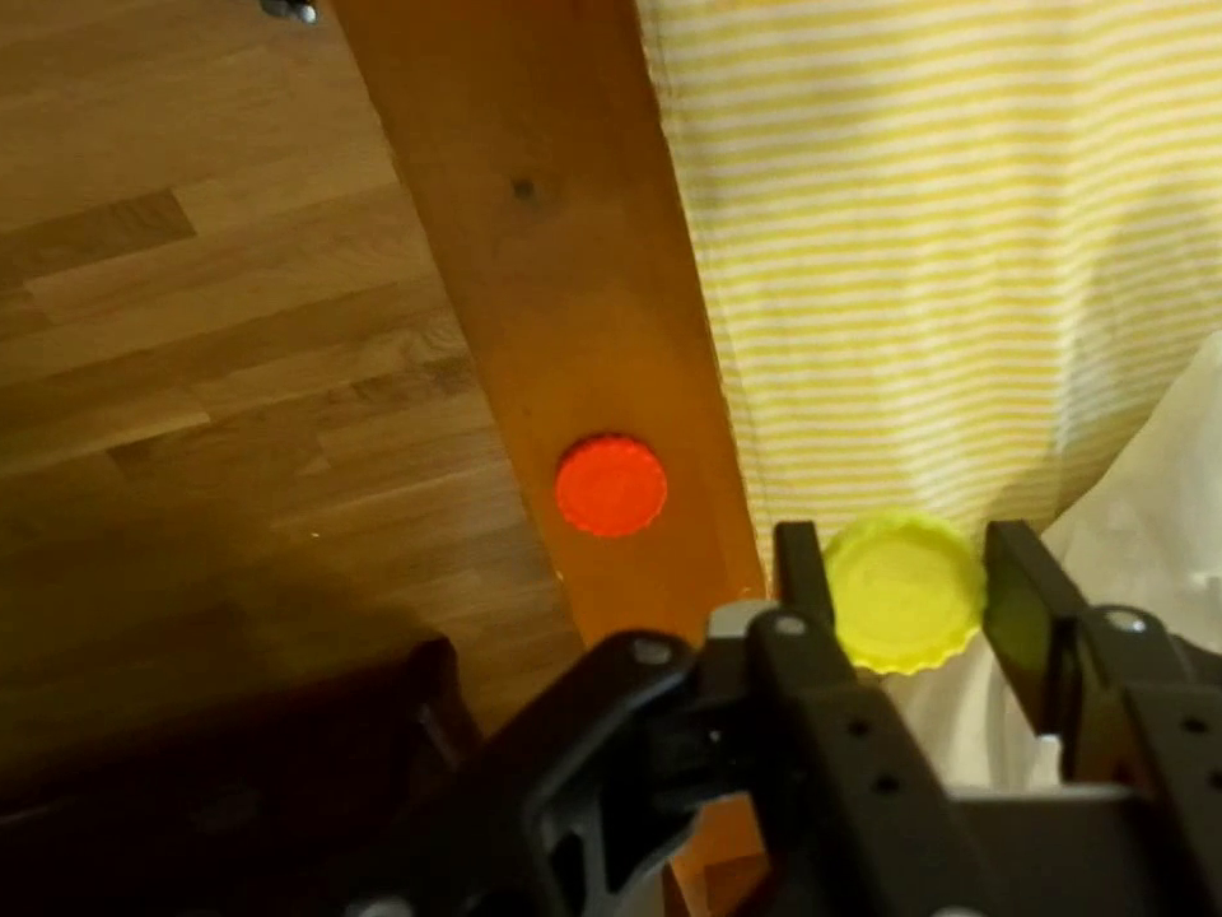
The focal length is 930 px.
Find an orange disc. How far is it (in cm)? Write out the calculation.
Pixel: (614, 479)
Endpoints: (555, 486), (666, 486)
Span in pixels = 666 - 555 = 111 px
Actual span ≈ 3.2 cm
Depth = focal length × actual span / span in pixels = 930 × 3.2 / 111 = 26.8 cm
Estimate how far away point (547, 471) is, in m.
0.27
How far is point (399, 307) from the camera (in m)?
1.15
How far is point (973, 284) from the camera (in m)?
0.38
